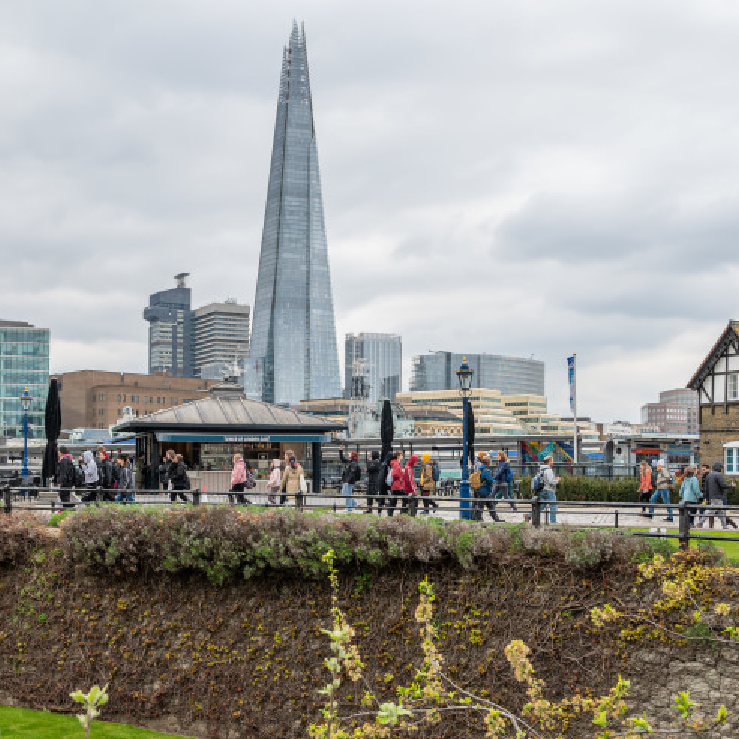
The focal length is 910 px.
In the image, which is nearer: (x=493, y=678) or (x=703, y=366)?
(x=493, y=678)

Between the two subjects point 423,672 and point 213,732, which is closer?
point 423,672

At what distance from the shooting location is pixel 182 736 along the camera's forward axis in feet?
50.8

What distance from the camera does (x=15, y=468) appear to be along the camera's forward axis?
135ft

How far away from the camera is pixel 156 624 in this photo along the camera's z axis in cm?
1638

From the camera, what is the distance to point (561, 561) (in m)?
12.9

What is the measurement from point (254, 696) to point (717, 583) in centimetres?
777

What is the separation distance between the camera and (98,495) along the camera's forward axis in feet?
71.3

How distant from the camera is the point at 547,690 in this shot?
41.7 feet

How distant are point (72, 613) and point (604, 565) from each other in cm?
1021

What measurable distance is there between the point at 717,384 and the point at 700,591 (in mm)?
32629

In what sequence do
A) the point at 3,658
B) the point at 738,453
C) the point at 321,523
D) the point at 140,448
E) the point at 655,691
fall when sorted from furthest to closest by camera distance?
1. the point at 738,453
2. the point at 140,448
3. the point at 3,658
4. the point at 321,523
5. the point at 655,691

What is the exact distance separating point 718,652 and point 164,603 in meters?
9.53

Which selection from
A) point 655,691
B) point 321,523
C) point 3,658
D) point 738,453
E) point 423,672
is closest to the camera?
point 423,672

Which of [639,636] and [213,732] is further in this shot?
[213,732]

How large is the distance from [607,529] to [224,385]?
72.2ft

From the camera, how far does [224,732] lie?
1536 cm

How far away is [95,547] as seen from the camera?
16656 mm

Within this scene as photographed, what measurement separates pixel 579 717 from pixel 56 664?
10.0m

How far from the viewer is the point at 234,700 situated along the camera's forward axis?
15.4 m

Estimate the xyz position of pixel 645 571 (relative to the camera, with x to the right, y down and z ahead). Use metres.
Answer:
(3.62, 2.67, 12.10)

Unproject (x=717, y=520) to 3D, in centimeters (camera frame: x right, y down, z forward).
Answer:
(845, 370, 2251)

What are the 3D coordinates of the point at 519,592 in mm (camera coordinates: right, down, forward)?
(2151, 3215, 13118)
